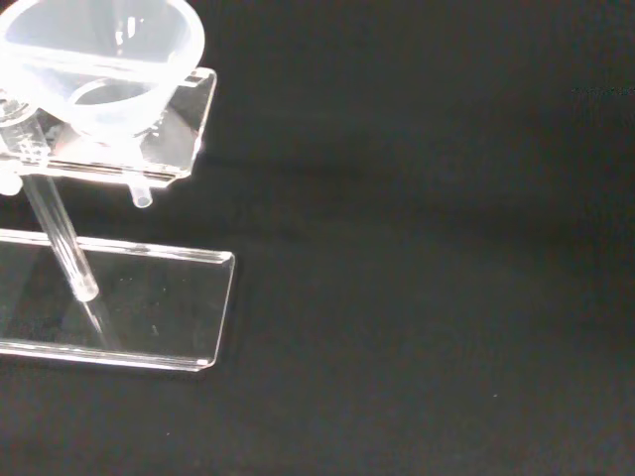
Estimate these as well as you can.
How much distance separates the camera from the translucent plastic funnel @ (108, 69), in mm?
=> About 283 mm.
